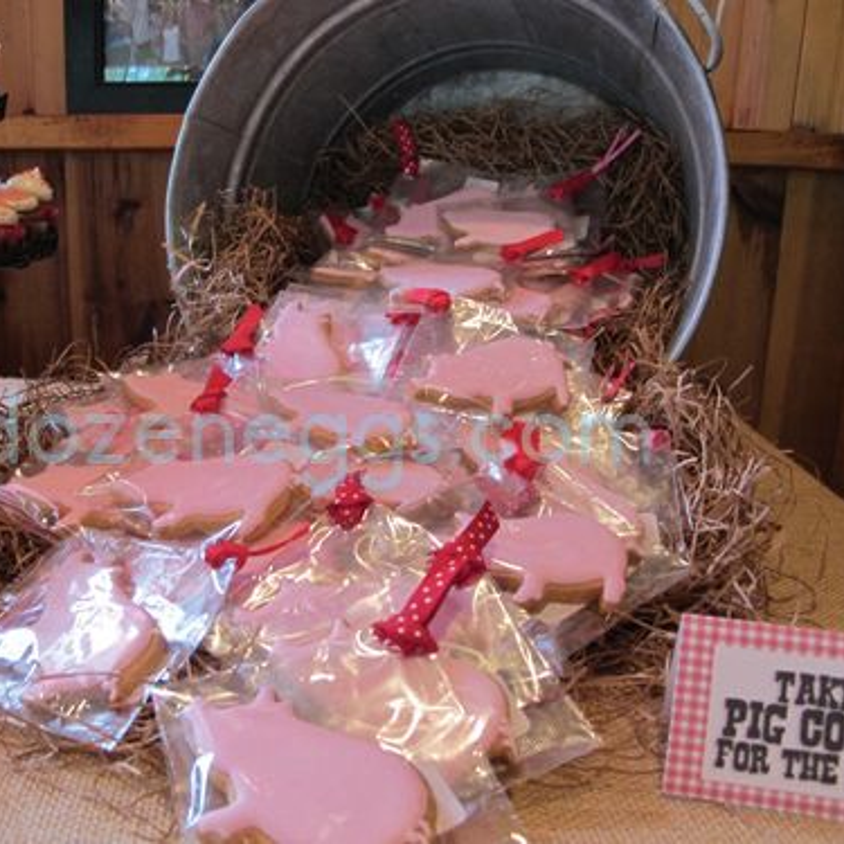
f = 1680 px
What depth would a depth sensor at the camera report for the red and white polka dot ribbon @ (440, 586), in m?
Approx. 0.708m.
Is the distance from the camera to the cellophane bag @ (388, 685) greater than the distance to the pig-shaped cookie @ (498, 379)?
No.
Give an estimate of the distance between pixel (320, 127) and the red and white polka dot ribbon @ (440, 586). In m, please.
Approx. 0.523m.
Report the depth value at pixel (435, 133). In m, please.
Approx. 1.146m.
